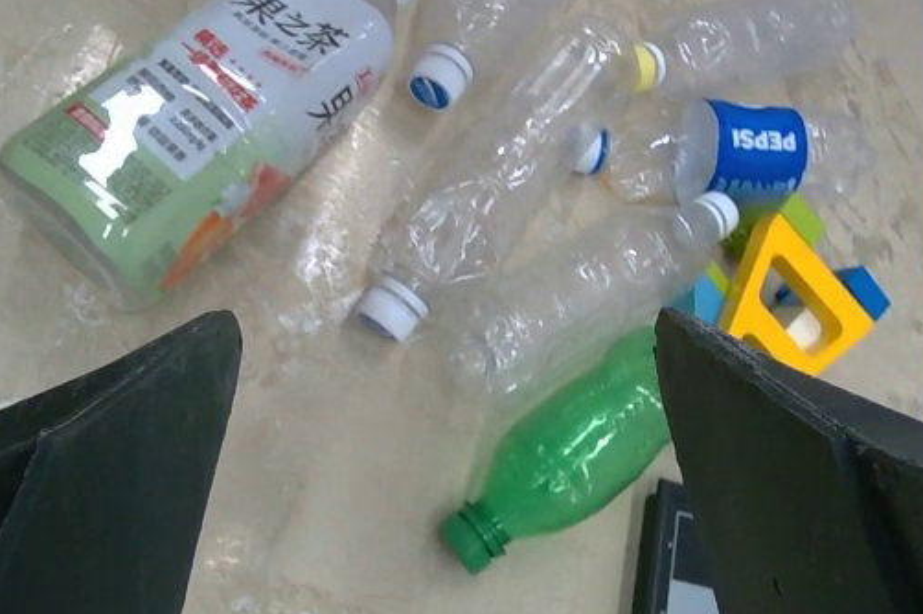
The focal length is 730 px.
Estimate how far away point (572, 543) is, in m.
0.396
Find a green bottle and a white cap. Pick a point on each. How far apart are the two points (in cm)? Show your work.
Green bottle: at (570, 456), depth ≈ 35.3 cm
White cap: at (444, 70), depth ≈ 39.8 cm
Offset in the image plane ≈ 20.9 cm
Depth offset = 39.8 − 35.3 = 4.5 cm
Total distance = √(offset in the image plane² + depth offset²) = √(20.9² + 4.5²) = 21.4 cm
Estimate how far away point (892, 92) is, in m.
0.629
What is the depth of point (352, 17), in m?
0.339
